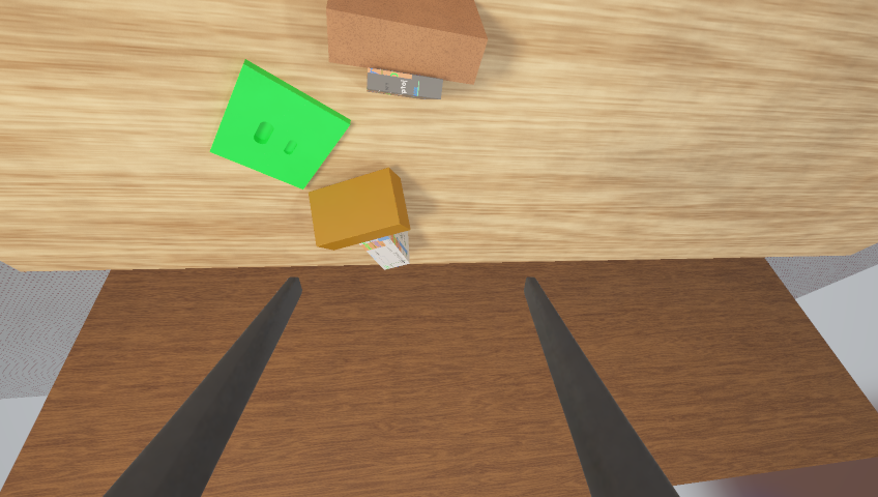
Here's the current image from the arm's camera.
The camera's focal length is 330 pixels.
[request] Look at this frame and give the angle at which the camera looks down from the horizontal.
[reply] 33 deg
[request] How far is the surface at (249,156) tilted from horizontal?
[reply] 0 deg
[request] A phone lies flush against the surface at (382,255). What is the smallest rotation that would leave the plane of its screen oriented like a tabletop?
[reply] 0 deg
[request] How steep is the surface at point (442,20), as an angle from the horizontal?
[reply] 90 deg
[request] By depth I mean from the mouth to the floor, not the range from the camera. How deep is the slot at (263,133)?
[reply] 9mm
